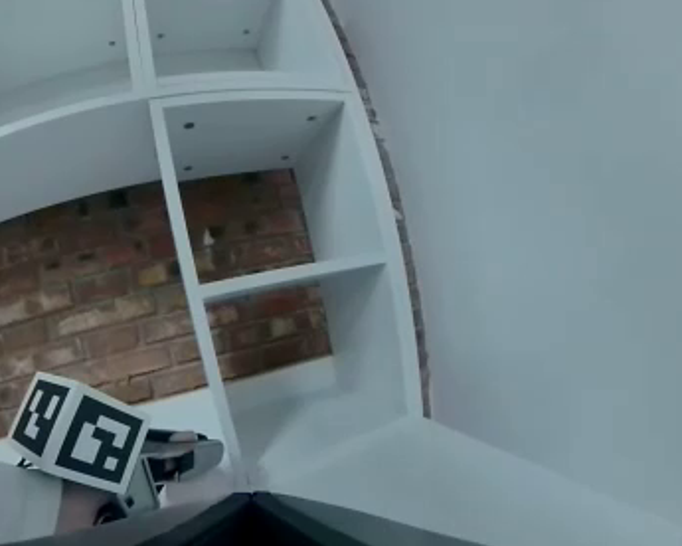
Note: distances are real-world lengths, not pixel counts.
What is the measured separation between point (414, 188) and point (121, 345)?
2.725 feet

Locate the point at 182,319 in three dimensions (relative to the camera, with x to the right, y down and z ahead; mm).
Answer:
(-323, 87, 553)

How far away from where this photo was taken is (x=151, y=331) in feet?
1.697

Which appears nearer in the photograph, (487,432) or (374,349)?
(374,349)

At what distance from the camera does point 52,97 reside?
419 millimetres

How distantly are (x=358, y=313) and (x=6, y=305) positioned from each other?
0.707 meters

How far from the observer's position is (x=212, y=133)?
41.1 cm

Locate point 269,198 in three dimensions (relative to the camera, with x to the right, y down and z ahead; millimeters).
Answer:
(-157, -173, 680)

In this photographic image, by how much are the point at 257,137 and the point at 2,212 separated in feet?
1.571

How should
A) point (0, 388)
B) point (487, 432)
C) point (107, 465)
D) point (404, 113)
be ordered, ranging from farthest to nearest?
point (404, 113)
point (487, 432)
point (0, 388)
point (107, 465)

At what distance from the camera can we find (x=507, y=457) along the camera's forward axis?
0.302 m

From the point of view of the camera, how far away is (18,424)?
0.377 ft

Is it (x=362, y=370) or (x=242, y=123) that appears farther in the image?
(x=362, y=370)

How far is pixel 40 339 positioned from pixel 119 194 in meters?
0.349

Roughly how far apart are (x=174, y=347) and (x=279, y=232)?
0.345 m

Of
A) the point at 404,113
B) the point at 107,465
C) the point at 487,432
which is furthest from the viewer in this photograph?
the point at 404,113

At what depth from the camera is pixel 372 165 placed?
442 millimetres

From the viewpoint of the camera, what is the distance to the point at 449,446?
13.68 inches

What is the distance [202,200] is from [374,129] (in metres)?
0.553

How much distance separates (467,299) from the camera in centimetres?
77.1

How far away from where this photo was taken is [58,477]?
0.110m

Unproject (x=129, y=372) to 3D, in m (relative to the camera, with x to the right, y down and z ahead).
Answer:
(-0.425, 0.191, 0.481)

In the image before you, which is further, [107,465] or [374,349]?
[374,349]
